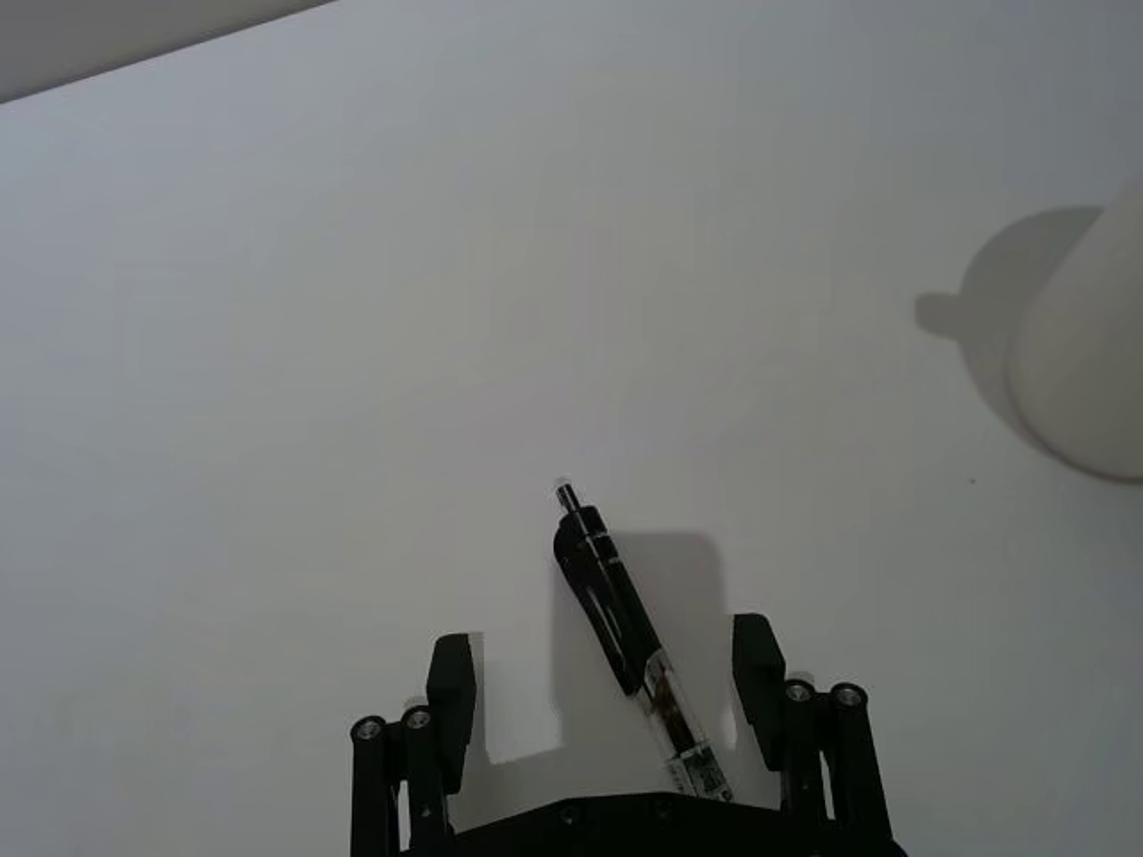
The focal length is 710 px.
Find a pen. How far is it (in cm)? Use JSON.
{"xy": [590, 561], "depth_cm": 17.4}
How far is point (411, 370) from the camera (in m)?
0.21
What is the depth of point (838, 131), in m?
0.24
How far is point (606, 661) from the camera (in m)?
0.18
